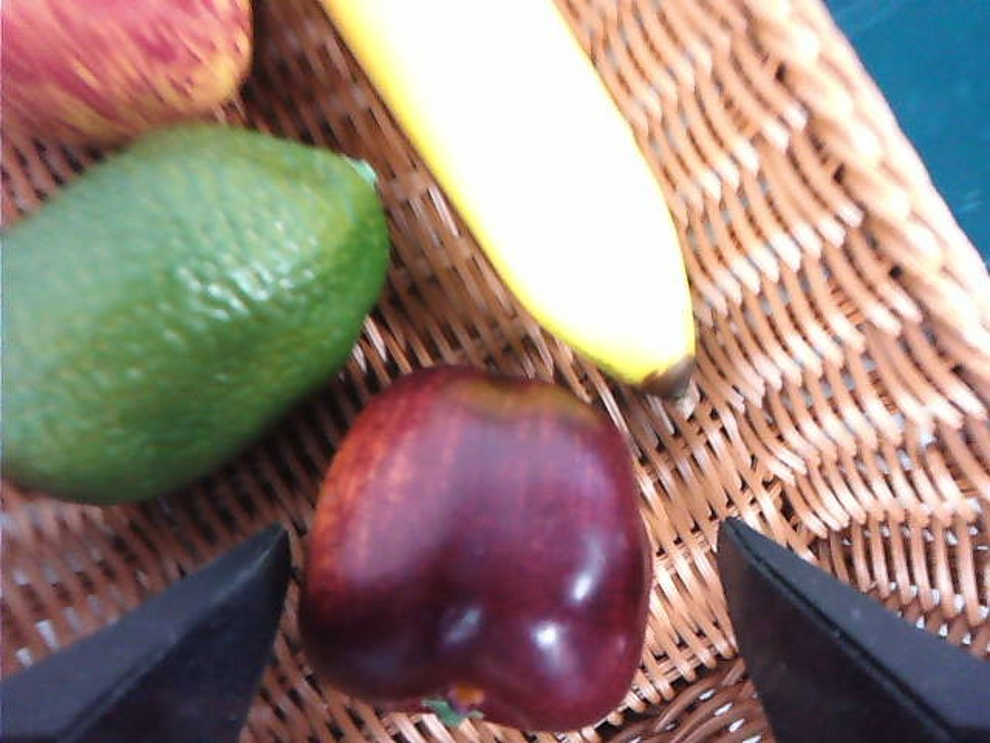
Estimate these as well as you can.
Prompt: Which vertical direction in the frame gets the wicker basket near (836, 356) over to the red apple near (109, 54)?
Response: up

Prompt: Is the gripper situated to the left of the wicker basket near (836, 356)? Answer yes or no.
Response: Yes.

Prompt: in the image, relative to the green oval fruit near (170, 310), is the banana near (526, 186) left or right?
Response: right

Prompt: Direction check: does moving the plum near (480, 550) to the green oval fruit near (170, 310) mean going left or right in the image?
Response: left

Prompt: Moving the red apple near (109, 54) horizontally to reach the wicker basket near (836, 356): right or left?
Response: right

